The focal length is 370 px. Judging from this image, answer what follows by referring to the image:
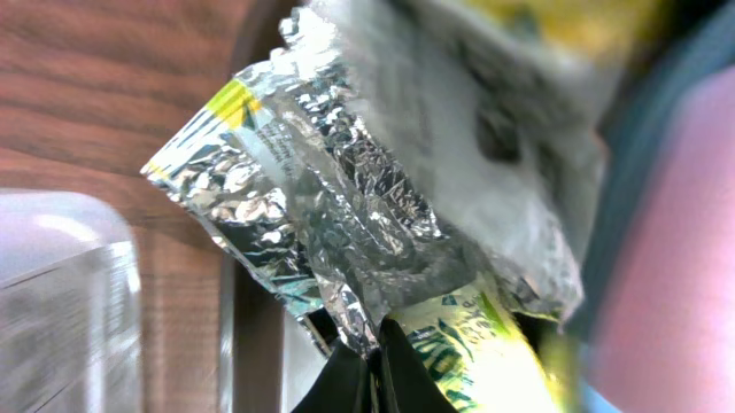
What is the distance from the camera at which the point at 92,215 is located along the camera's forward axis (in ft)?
0.364

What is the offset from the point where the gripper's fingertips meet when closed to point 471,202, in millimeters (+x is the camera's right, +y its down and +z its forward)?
(29, -35, 8)

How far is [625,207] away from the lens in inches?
4.71

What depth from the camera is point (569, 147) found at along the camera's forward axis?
117 millimetres

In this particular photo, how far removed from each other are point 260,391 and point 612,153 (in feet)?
0.445

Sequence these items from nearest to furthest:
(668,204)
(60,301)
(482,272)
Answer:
(60,301), (482,272), (668,204)

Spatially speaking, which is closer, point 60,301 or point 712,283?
point 60,301

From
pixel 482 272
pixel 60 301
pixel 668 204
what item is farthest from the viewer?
pixel 668 204

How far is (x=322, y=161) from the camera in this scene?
9.1 centimetres

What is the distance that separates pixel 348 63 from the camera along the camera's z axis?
0.320ft

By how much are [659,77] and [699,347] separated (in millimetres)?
89

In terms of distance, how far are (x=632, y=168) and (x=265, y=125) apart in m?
0.113

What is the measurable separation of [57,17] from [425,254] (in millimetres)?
124

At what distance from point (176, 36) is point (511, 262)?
116 millimetres

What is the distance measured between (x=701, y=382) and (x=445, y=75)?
0.132m

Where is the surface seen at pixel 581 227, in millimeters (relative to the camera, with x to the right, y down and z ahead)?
(67, 7, 118)

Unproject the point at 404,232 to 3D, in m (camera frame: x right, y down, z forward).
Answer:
(0.009, 0.006, 0.093)

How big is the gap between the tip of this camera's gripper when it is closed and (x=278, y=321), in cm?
3.5

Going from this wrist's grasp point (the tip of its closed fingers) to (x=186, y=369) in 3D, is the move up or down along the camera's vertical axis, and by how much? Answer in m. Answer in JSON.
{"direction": "down", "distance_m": 0.018}

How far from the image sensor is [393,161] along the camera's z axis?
96mm

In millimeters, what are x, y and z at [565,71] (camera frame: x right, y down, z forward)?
(59, -41, 113)

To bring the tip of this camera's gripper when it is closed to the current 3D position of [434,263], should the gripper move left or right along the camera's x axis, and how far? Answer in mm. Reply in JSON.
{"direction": "right", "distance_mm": 17}

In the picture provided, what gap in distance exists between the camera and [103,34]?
0.107 meters

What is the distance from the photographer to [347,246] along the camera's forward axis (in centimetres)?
9.0

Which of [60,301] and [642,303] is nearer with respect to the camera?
[60,301]

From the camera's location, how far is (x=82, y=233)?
112 millimetres

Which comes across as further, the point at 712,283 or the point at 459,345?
the point at 712,283
